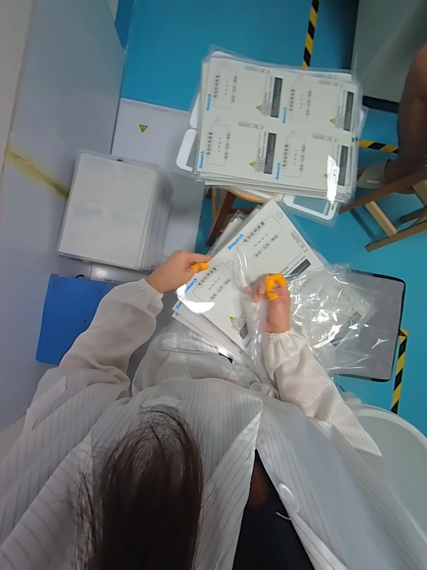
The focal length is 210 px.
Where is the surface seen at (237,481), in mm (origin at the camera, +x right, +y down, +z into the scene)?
(20, 159, 170)

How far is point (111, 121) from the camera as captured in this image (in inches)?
41.81

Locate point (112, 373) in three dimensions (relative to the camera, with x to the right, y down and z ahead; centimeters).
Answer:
(-17.1, 14.9, 35.6)

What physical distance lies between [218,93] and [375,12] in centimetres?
132.4

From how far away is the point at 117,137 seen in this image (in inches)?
43.33

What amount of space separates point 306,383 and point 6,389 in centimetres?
94.4

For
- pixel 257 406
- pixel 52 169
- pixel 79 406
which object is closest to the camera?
pixel 79 406

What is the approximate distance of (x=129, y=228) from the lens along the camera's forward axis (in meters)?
0.793

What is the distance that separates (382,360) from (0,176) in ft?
4.102

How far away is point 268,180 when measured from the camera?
50.7 centimetres

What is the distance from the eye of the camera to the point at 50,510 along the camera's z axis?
0.130 metres

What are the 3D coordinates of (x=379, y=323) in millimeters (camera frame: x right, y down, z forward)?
(533, 124, 674)

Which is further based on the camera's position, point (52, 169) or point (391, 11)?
point (391, 11)

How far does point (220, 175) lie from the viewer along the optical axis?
0.503 meters

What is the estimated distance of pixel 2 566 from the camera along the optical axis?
0.112 metres

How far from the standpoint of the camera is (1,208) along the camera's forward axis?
0.587 meters

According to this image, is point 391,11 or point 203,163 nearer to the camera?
point 203,163

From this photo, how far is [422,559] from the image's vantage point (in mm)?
175

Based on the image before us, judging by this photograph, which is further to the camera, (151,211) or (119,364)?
(151,211)

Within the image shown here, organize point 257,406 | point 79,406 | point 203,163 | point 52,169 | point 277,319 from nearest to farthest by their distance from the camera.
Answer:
point 79,406
point 257,406
point 277,319
point 203,163
point 52,169

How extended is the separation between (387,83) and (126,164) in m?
1.152

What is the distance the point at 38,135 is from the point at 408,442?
145.3 centimetres

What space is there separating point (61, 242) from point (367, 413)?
122.8cm
